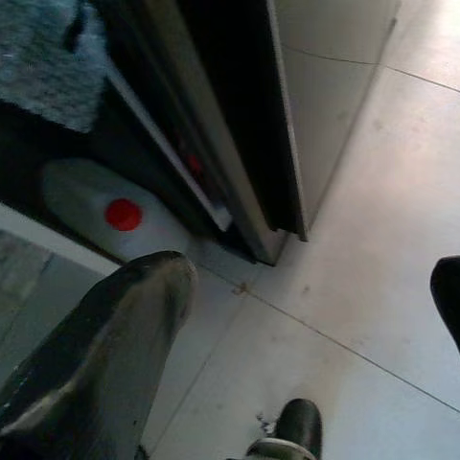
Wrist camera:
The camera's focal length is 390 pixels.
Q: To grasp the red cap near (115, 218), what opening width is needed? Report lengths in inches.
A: About 1.8 in
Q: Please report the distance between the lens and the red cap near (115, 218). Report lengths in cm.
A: About 49.7 cm
